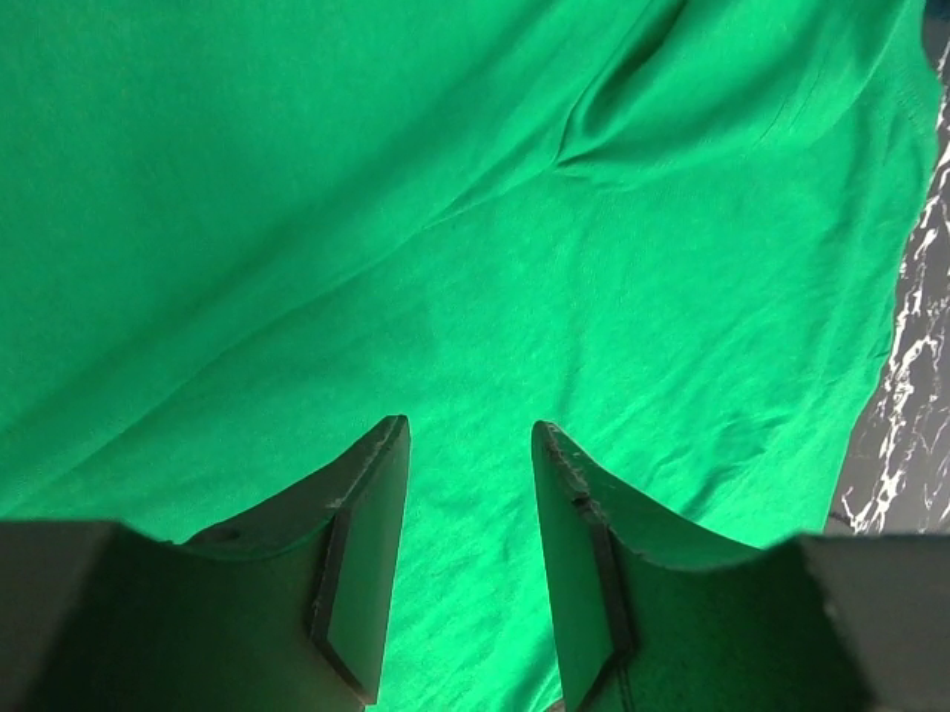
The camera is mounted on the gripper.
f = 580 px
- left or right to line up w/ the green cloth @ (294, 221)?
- Left for the green cloth @ (294, 221).
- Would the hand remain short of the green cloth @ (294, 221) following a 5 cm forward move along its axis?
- no
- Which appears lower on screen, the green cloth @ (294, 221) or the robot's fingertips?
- The robot's fingertips are lower in the image.
